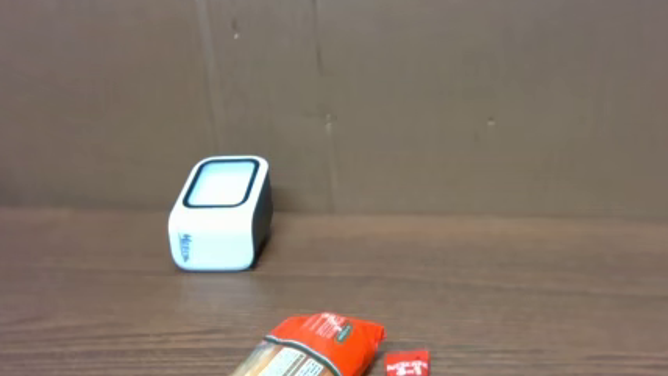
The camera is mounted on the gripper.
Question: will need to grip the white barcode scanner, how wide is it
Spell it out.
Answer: eleven centimetres

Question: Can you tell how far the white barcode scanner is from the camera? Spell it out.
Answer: fifty-two centimetres

